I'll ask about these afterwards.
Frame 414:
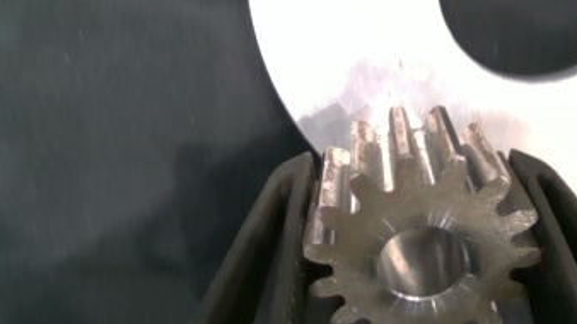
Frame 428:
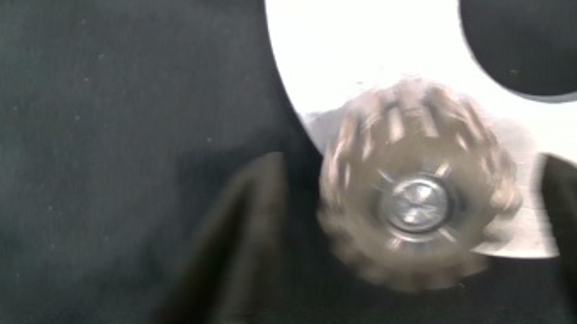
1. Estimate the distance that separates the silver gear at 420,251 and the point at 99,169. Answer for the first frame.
Approximately 97 mm.
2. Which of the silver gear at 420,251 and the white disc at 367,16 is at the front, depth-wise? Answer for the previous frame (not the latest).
The silver gear.
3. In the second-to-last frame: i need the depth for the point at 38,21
Approximately 145 mm.
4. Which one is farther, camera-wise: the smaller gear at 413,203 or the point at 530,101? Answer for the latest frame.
The point at 530,101.
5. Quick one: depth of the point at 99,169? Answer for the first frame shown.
Approximately 158 mm.
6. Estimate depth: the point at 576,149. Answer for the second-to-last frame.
Approximately 135 mm.
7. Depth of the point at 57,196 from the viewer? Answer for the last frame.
Approximately 161 mm.
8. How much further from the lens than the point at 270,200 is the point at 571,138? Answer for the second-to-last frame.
Approximately 30 mm.
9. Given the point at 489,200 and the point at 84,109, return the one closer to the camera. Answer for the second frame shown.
The point at 489,200.
